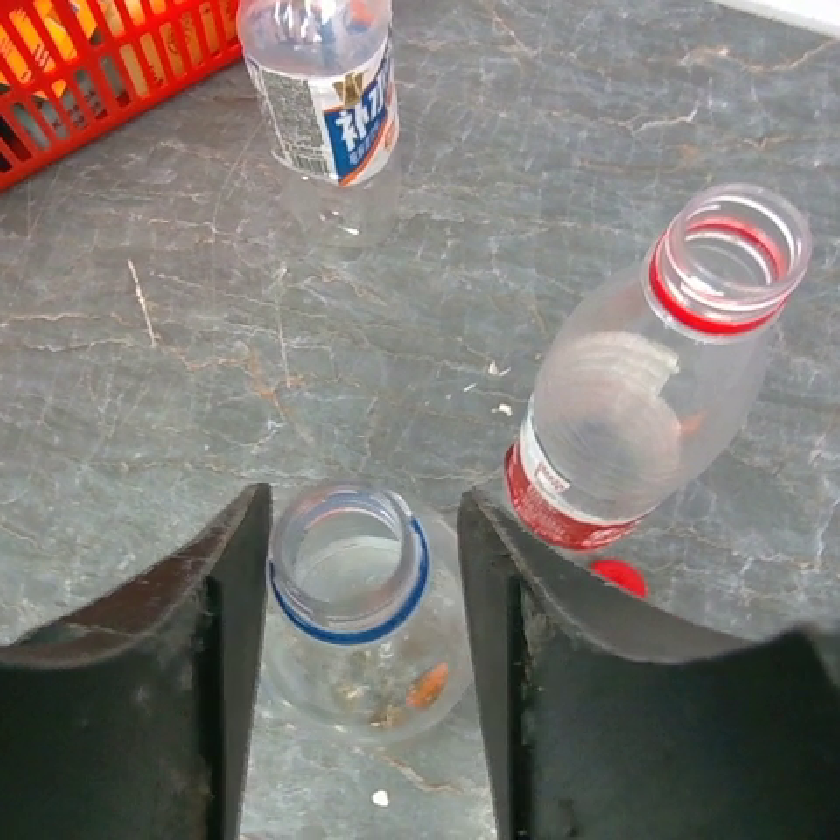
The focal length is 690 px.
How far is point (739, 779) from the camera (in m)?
0.045
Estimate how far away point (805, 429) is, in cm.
36.1
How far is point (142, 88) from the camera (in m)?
0.459
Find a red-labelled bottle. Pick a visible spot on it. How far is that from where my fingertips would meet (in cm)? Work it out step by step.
Where the fingertips would meet: at (365, 503), depth ≈ 14.9 cm
Red-labelled bottle: at (651, 371), depth ≈ 18.1 cm
Ahead = object depth − fingertip depth = 18.1 − 14.9 = 3.2 cm
Right of the fingertips ≈ 7.5 cm
Down from the fingertips ≈ -3.1 cm
Distance = √(ahead² + right² + down²) = √(3.2² + 7.5² + (-3.1)²) = 8.7 cm
